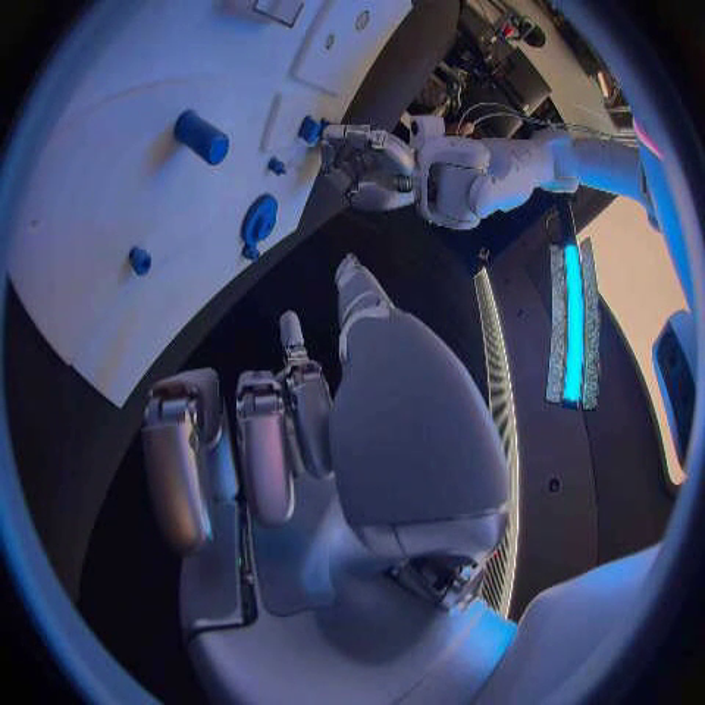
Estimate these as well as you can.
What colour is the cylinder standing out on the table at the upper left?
Blue
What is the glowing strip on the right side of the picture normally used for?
It gives off light, often to show a machine's status.
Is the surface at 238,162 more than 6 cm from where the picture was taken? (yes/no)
Yes.
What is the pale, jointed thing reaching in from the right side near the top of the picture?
A robot arm and hand
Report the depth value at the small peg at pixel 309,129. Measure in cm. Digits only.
16.9
